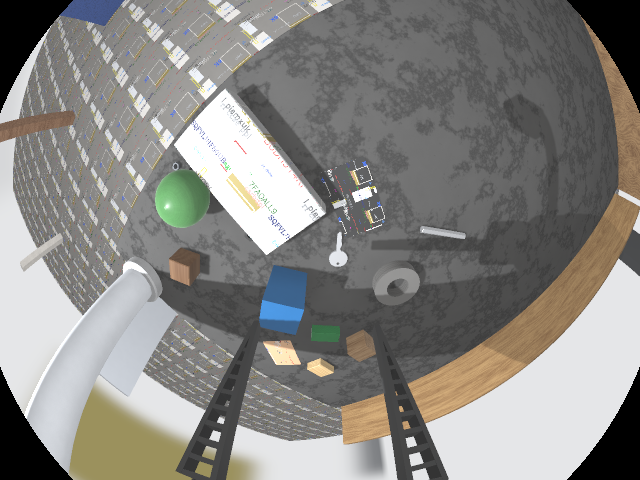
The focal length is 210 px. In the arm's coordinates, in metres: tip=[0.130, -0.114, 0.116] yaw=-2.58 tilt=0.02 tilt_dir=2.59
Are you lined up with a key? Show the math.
Key: at (338, 254)
Where the gripper would land: (318, 244)
Gap right in the image: about 0.026 m
Gap up in the image: about -0.012 m
Image right, in the arm's axes = (cos(yaw), sin(yaw)) = (cos(-2.58), sin(-2.58)) = (-0.846, -0.533)
Image up, in the arm's axes = (-sin(yaw), cos(yaw)) = (0.533, -0.846)
Move = gap right * image right + gap up * image up = 0.026 * (-0.846, -0.533) + (-0.012) * (0.533, -0.846) = (-0.028, -0.004) m
Target = tip + move = (0.130, -0.114) + (-0.028, -0.004) = (0.102, -0.118) m
Distance to move = sqrt((-0.028)^2 + (-0.004)^2) = 0.028 m
Lined up (within 0.02 m)? 0.028 >= 0.02, so no
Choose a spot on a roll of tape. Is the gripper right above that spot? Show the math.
Roll of tape: at (391, 274)
Where the gripper would land: (318, 244)
Gap right in the image: about 0.095 m
Gap up in the image: about -0.031 m
Image right, in the arm's axes = (cos(yaw), sin(yaw)) = (cos(-2.58), sin(-2.58)) = (-0.846, -0.533)
Image up, in the arm's axes = (-sin(yaw), cos(yaw)) = (0.533, -0.846)
Move = gap right * image right + gap up * image up = 0.095 * (-0.846, -0.533) + (-0.031) * (0.533, -0.846) = (-0.097, -0.024) m
Target = tip + move = (0.130, -0.114) + (-0.097, -0.024) = (0.033, -0.138) m
Distance to move = sqrt((-0.097)^2 + (-0.024)^2) = 0.100 m
Lined up (within 0.02 m)? 0.100 >= 0.02, so no
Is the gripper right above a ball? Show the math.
Ball: at (182, 198)
Where the gripper would land: (318, 244)
Gap right in the image: about -0.136 m
Gap up in the image: about 0.077 m
Image right, in the arm's axes = (cos(yaw), sin(yaw)) = (cos(-2.58), sin(-2.58)) = (-0.846, -0.533)
Image up, in the arm's axes = (-sin(yaw), cos(yaw)) = (0.533, -0.846)
Move = gap right * image right + gap up * image up = -0.136 * (-0.846, -0.533) + 0.077 * (0.533, -0.846) = (0.156, 0.007) m
Target = tip + move = (0.130, -0.114) + (0.156, 0.007) = (0.286, -0.107) m
Distance to move = sqrt(0.156^2 + 0.007^2) = 0.156 m
Lined up (within 0.02 m)? 0.156 >= 0.02, so no
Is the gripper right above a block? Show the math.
Block: at (283, 300)
Where the gripper would land: (318, 244)
Gap right in the image: about -0.037 m
Gap up in the image: about -0.037 m
Image right, in the arm's axes = (cos(yaw), sin(yaw)) = (cos(-2.58), sin(-2.58)) = (-0.846, -0.533)
Image up, in the arm's axes = (-sin(yaw), cos(yaw)) = (0.533, -0.846)
Move = gap right * image right + gap up * image up = -0.037 * (-0.846, -0.533) + (-0.037) * (0.533, -0.846) = (0.012, 0.051) m
Target = tip + move = (0.130, -0.114) + (0.012, 0.051) = (0.142, -0.063) m
Distance to move = sqrt(0.012^2 + 0.051^2) = 0.052 m
Lined up (within 0.02 m)? 0.052 >= 0.02, so no
